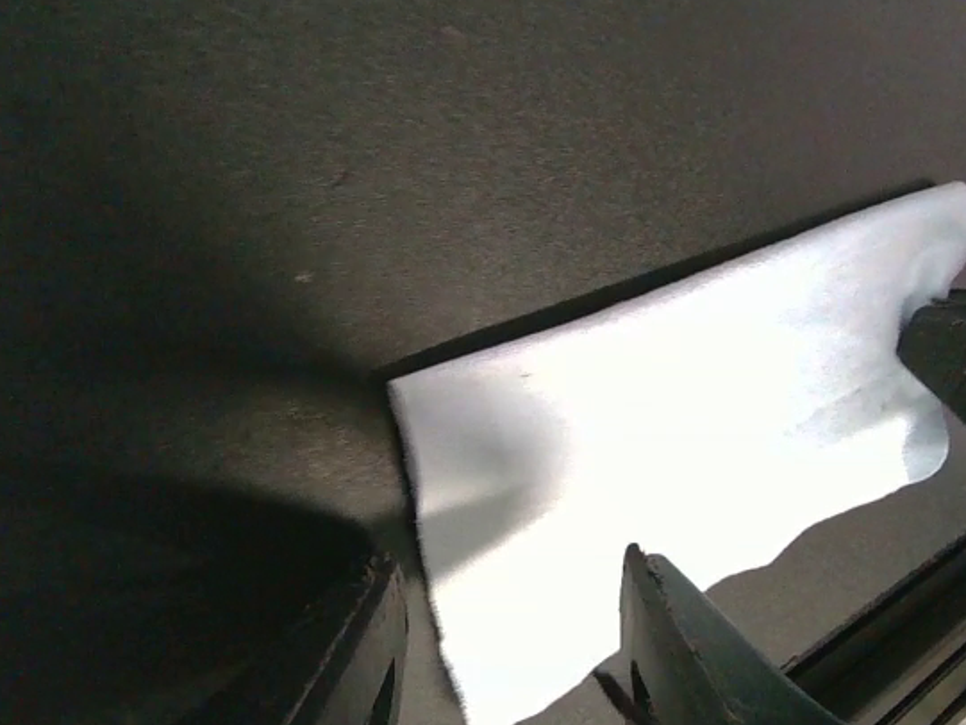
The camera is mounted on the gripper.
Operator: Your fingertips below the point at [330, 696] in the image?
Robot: No
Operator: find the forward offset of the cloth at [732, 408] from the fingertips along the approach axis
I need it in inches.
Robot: 1.6 inches
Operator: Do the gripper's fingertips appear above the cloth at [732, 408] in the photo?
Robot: No
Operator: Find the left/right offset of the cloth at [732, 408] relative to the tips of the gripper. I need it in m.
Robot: Right by 0.040 meters
